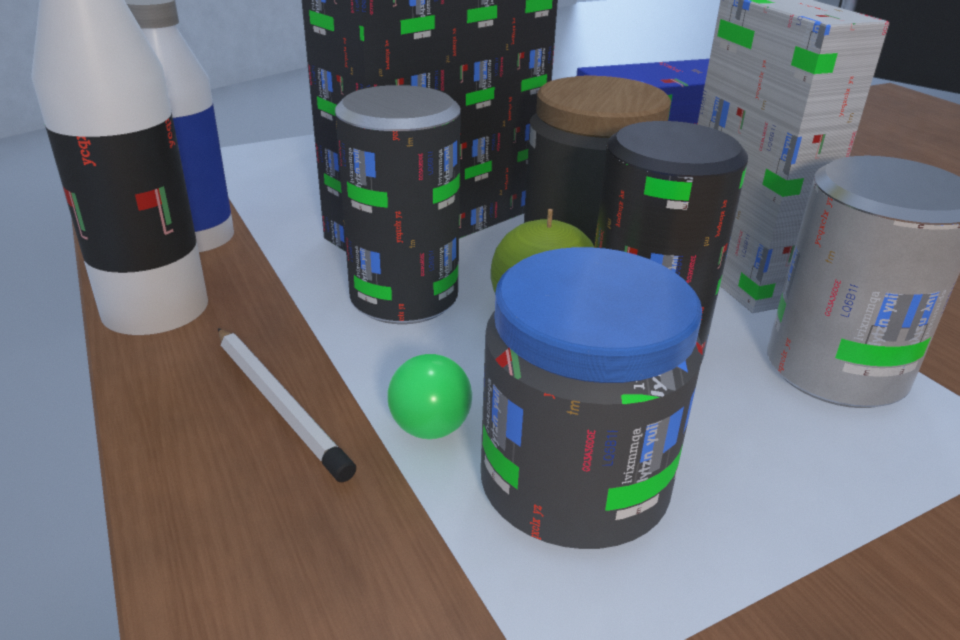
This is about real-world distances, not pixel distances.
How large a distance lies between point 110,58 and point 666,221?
0.885 ft

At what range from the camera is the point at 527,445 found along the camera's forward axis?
286 mm

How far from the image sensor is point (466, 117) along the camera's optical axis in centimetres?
49.7

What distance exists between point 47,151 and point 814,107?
304.6 cm

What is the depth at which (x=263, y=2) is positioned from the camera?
3.568 metres

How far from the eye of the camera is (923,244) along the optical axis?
338 millimetres

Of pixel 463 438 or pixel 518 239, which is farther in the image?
pixel 518 239

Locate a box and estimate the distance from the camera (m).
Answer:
(783,121), 0.415 m

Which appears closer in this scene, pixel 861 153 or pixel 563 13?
pixel 861 153

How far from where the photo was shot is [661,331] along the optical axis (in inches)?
10.51

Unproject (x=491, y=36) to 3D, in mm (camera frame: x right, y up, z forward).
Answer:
(7, 178, 483)

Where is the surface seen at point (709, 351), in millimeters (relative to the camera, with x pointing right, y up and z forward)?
(129, -18, 432)

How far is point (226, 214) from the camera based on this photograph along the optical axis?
1.716ft

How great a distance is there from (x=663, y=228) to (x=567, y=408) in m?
0.125

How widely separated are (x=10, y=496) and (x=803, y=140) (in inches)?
58.61

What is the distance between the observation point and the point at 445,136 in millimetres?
395

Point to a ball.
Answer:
(429, 396)

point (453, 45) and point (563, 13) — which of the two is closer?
point (453, 45)

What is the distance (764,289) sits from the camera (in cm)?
45.9
